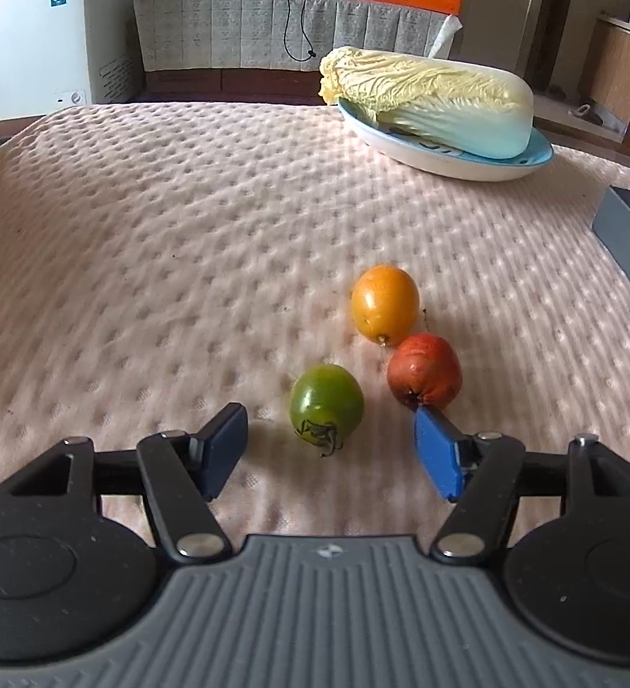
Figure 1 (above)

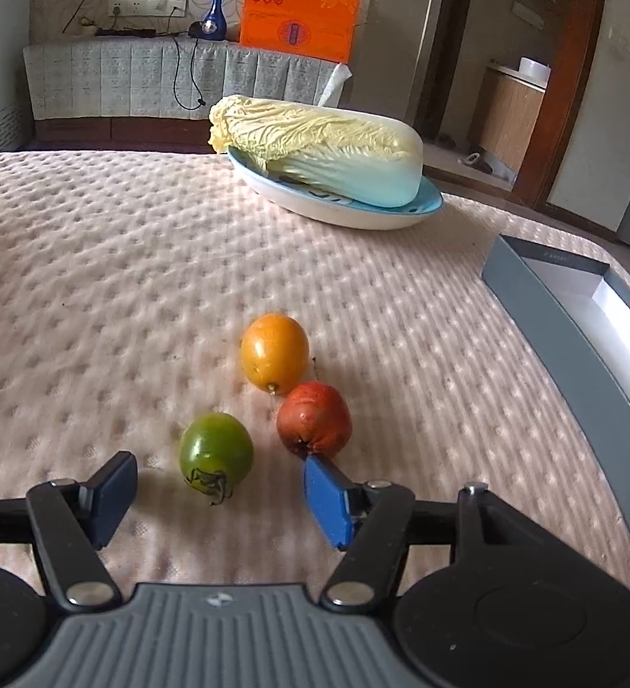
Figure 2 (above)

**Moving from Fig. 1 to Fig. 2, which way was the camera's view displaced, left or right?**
right

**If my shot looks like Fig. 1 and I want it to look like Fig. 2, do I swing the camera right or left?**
right

